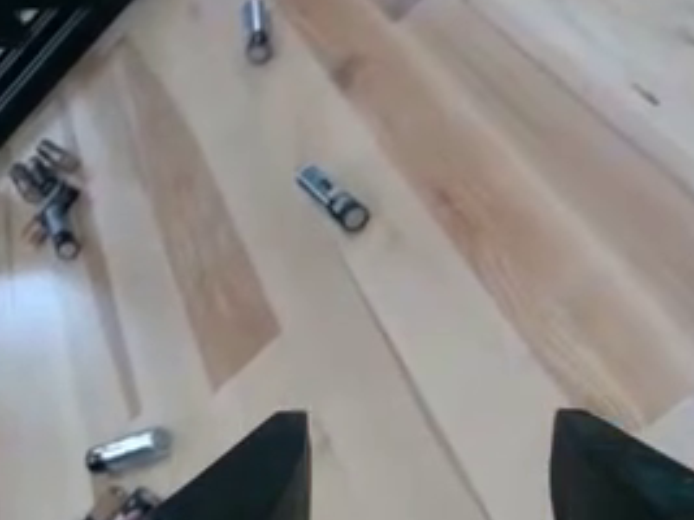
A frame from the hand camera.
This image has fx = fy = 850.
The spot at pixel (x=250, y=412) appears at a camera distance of 38.1 cm.
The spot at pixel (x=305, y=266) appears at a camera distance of 40.5 cm.
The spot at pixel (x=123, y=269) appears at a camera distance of 50.8 cm.
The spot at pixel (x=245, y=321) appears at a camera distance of 41.3 cm.
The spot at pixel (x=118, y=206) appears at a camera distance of 54.9 cm.
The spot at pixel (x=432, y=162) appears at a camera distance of 38.5 cm.
